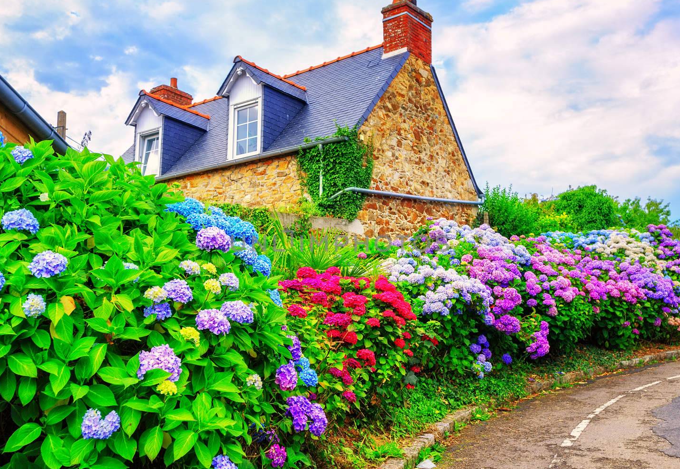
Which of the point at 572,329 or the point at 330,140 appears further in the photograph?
the point at 330,140

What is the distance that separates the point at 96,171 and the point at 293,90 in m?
12.9

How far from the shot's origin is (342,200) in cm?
1282

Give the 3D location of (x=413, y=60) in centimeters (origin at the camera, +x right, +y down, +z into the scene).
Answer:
(200, -471, 1507)

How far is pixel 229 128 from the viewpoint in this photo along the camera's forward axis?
15.3 m

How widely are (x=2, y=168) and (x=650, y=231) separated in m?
14.0

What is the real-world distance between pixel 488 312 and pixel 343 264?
6.83 ft

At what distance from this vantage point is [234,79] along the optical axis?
15.1 meters

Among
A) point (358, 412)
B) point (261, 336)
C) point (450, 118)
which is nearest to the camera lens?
point (261, 336)

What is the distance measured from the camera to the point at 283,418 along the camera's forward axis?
331 cm

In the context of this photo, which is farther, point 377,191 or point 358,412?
point 377,191

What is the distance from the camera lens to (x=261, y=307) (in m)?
2.93

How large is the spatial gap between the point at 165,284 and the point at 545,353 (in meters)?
6.88

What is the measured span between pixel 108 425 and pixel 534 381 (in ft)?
22.4

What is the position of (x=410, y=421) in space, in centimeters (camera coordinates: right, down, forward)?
(69, 181, 534)

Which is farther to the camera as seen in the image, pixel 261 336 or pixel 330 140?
pixel 330 140

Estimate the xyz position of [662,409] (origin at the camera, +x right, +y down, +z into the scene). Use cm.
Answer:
(365, 198, 625)

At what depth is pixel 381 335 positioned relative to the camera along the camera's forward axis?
5.10 meters

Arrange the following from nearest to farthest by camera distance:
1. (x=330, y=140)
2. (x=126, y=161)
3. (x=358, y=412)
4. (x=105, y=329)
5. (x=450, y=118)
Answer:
1. (x=105, y=329)
2. (x=358, y=412)
3. (x=330, y=140)
4. (x=450, y=118)
5. (x=126, y=161)

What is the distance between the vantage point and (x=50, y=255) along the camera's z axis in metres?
2.40

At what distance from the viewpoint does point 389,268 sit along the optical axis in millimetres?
7041

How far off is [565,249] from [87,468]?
10.4m

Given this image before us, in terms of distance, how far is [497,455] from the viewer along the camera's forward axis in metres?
4.91
